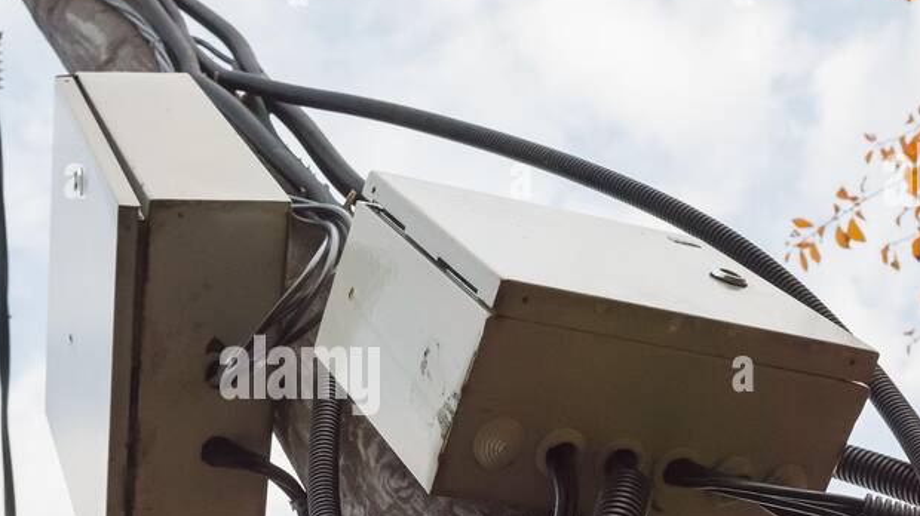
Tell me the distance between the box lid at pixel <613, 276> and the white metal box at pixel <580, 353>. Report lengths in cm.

11.0 cm

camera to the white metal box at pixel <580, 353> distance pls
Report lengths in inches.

58.1 in

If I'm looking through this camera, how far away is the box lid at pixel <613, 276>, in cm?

154.5 cm

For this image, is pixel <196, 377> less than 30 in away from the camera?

no

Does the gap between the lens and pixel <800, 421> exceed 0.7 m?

yes

